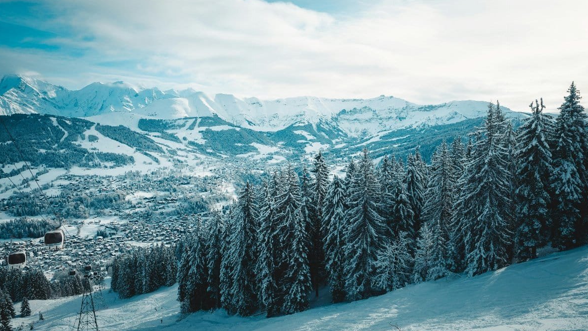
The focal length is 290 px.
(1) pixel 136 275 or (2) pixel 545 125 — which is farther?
(1) pixel 136 275

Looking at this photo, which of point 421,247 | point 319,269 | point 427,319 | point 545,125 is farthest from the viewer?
point 319,269

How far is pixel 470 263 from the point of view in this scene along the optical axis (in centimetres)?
2699

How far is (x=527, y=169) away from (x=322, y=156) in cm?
2032

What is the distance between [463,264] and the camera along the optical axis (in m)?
29.4

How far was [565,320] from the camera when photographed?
1331 cm

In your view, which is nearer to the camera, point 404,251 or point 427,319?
point 427,319

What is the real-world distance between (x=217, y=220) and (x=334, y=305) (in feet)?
67.6

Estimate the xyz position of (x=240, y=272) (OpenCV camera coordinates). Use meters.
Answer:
(-6.66, 13.39, 36.28)

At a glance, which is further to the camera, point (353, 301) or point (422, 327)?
point (353, 301)

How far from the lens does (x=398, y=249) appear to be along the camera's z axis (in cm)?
3129

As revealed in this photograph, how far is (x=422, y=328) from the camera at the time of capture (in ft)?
56.9

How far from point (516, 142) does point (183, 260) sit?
50433mm

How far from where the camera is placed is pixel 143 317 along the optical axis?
55168 mm

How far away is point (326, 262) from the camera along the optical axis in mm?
34781

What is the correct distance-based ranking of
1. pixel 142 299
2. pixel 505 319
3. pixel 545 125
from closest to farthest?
pixel 505 319 < pixel 545 125 < pixel 142 299

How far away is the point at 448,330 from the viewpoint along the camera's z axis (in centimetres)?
1595

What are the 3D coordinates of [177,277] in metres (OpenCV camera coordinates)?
(-20.66, 19.92, 51.64)

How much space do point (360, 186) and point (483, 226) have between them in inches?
460

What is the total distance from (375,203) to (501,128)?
15.2 meters

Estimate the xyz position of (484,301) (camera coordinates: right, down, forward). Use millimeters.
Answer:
(12557, 8979, 19028)

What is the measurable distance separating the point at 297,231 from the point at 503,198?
2005 cm

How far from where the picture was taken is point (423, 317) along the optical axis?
1960 cm
